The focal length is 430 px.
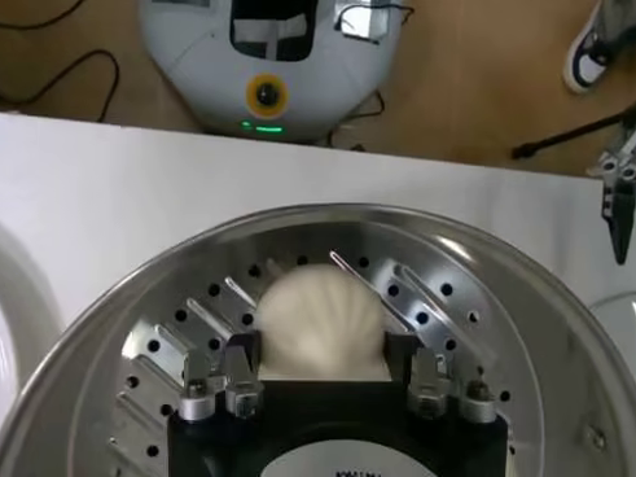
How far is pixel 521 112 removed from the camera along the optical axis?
1.252m

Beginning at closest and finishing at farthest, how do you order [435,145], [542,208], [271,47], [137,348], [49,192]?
[137,348] → [49,192] → [542,208] → [271,47] → [435,145]

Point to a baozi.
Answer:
[319, 315]

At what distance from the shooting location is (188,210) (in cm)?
37.3

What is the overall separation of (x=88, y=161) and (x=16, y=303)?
13.7 cm

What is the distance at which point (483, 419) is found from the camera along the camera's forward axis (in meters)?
0.143

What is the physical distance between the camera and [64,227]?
356mm

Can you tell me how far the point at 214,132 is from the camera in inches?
37.90

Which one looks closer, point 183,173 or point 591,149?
point 183,173

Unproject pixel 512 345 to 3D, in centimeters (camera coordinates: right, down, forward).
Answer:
(11.9, 6.6, 26.3)

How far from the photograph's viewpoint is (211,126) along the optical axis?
0.937 metres

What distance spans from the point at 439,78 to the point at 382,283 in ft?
3.633

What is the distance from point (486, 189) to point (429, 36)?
934 millimetres

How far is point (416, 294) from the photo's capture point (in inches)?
10.04

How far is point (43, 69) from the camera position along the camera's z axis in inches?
41.01

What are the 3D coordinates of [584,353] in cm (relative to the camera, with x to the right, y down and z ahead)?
(12.6, 5.4, 20.4)
